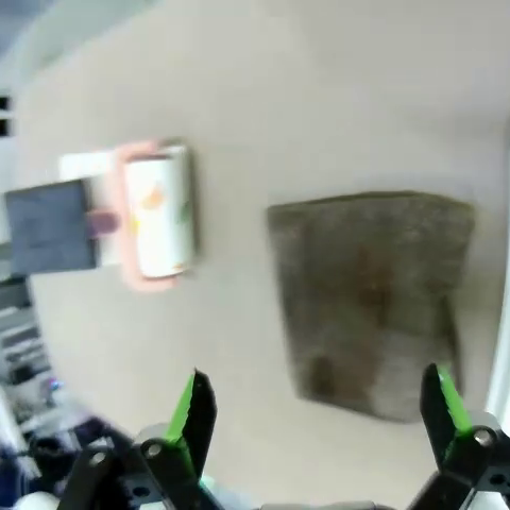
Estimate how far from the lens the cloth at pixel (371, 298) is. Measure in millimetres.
281 millimetres.
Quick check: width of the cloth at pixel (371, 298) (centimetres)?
14.0 centimetres.
